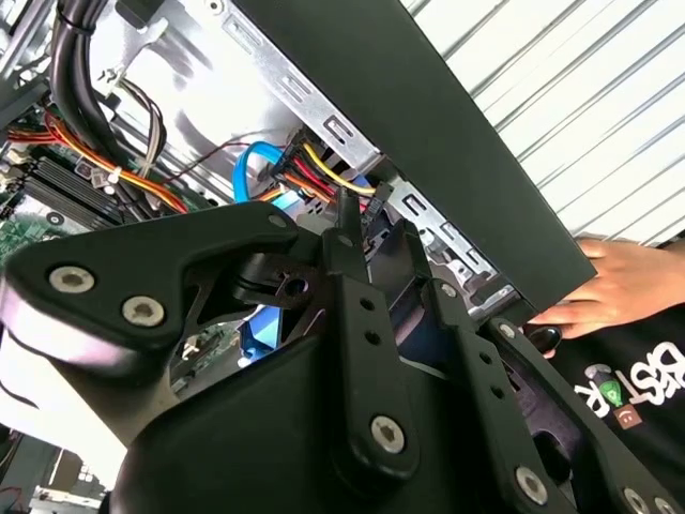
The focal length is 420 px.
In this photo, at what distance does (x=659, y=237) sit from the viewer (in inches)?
17.74

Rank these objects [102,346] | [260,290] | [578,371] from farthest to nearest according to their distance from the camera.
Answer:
1. [578,371]
2. [260,290]
3. [102,346]

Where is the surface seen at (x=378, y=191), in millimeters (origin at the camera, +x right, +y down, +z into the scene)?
(14, -24, 160)

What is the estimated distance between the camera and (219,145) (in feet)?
1.064

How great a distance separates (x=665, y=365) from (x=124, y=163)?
0.624 meters

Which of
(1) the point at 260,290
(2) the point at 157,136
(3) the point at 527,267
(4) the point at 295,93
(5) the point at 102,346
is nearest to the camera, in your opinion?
(5) the point at 102,346

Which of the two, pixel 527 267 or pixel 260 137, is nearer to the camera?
pixel 527 267

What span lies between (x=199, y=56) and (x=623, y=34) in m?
0.315

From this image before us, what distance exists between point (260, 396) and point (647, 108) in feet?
1.390

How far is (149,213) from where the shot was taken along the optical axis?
10.51 inches

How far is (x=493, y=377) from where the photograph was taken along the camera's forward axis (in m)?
0.089

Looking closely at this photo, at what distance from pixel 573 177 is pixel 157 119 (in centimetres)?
35.2

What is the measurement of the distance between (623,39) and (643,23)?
1.6 centimetres

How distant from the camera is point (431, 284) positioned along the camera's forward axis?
5.01 inches

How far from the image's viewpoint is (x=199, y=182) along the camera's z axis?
1.108ft

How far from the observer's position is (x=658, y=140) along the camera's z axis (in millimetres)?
377

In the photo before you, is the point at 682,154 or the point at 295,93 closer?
the point at 295,93

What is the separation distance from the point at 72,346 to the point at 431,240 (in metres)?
0.166

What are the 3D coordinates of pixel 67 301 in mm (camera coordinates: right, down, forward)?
(-42, 7, 64)

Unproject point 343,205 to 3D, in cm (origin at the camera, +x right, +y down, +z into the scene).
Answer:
(0.1, -1.7, 14.5)

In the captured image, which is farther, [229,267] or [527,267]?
[527,267]

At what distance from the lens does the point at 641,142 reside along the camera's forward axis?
375 mm

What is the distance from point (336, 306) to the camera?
89 mm
